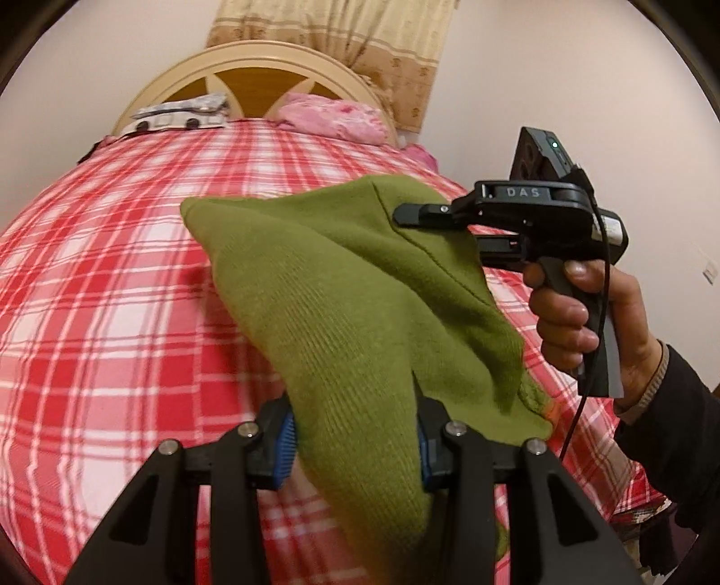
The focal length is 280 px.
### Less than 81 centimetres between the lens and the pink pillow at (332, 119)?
Nope.

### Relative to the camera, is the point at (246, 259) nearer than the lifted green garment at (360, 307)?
Nope.

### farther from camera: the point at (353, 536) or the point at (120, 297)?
The point at (120, 297) is more distant.

